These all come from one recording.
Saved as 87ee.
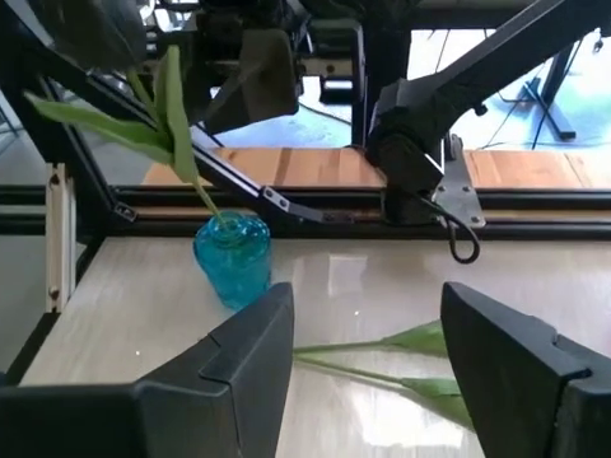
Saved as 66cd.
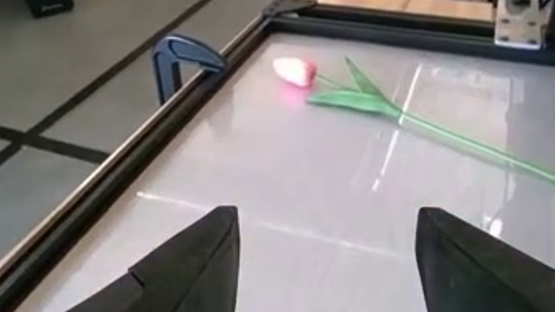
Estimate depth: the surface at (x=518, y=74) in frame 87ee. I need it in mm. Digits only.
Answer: 329
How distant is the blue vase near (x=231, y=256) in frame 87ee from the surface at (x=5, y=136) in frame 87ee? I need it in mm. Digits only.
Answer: 2535
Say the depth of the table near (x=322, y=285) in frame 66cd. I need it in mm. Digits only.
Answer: 365
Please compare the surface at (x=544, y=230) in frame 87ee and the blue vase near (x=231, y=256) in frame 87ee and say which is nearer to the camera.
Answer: blue vase near (x=231, y=256) in frame 87ee
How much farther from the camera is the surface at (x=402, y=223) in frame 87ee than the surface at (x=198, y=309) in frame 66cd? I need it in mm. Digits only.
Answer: 386
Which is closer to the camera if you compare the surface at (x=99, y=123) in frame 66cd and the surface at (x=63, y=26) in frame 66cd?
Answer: surface at (x=99, y=123) in frame 66cd
